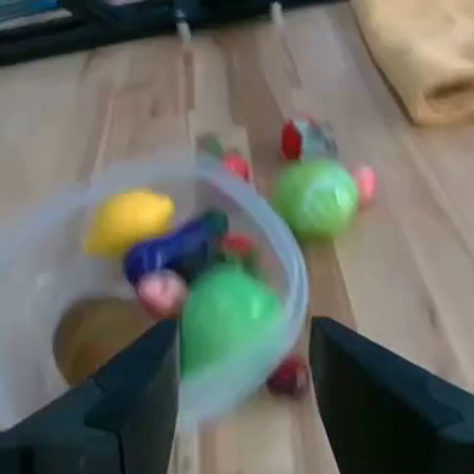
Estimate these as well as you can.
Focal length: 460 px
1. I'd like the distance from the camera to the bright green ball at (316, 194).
Roughly 26.8 cm from the viewpoint.
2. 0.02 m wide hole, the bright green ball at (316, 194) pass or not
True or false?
False
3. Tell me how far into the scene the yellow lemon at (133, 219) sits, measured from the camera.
About 27.6 cm from the camera.
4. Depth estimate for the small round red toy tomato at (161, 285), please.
Around 22.8 cm.
